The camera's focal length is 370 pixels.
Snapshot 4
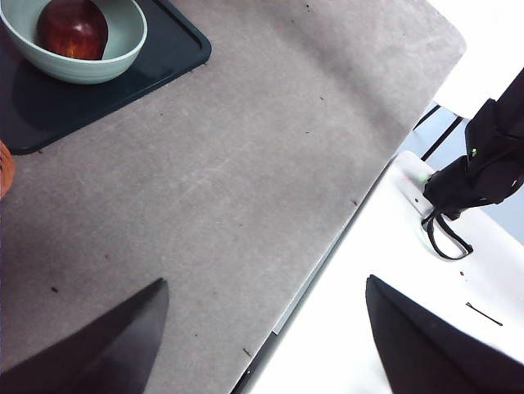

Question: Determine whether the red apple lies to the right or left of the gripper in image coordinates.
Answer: left

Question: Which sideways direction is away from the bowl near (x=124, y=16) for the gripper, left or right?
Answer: right

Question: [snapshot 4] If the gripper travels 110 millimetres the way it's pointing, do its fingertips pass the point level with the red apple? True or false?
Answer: false

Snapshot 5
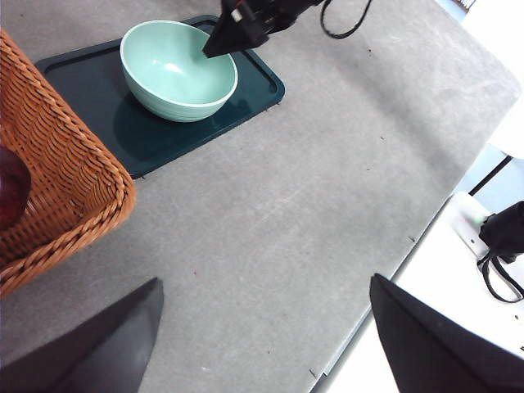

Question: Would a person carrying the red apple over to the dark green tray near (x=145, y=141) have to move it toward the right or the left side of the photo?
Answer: right

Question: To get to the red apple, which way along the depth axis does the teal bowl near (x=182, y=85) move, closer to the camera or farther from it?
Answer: closer

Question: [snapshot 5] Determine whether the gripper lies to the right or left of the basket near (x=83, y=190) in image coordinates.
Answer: right

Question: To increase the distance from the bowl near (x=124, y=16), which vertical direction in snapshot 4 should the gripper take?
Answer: down

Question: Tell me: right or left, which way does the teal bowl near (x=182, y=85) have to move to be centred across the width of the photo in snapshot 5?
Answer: right

